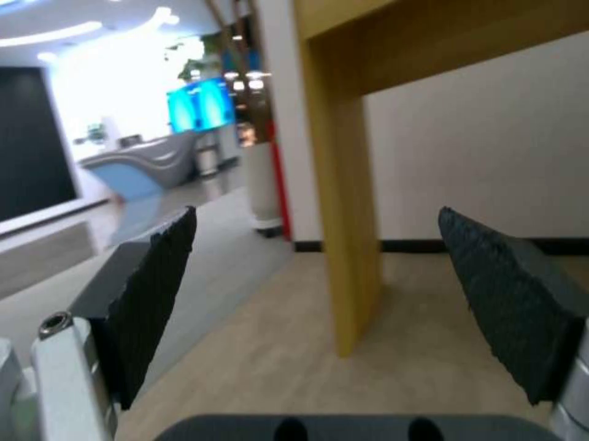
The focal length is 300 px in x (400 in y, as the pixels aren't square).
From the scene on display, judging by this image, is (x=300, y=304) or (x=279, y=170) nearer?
(x=300, y=304)

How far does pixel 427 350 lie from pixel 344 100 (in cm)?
57.5

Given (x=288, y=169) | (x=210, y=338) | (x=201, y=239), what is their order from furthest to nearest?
(x=201, y=239) → (x=288, y=169) → (x=210, y=338)

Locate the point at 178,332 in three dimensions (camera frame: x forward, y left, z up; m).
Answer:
(1.199, 0.476, -0.339)

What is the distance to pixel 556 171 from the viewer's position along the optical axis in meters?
0.99

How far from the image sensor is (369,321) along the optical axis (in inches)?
38.32

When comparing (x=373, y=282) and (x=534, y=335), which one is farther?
(x=373, y=282)

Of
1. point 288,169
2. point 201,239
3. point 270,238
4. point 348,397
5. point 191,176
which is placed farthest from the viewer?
point 191,176

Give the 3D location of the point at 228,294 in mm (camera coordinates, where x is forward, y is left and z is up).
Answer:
(1393, 319, -259)

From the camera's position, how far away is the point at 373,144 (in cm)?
130.3

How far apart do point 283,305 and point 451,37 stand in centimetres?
87.8

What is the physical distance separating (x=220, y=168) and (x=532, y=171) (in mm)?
5973

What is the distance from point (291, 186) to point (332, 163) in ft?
2.57

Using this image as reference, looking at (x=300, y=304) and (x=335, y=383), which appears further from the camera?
(x=300, y=304)

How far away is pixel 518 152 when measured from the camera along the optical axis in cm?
103.6

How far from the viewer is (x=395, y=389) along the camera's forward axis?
72.4cm

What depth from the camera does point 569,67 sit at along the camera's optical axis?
3.040 ft

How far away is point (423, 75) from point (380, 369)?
66.0 cm

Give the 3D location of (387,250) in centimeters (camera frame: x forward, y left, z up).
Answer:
(136.0, -41.2, -10.4)

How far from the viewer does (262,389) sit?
0.83m

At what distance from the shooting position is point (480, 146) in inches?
43.13

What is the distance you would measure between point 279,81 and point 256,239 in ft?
2.75

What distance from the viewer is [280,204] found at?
1.92m
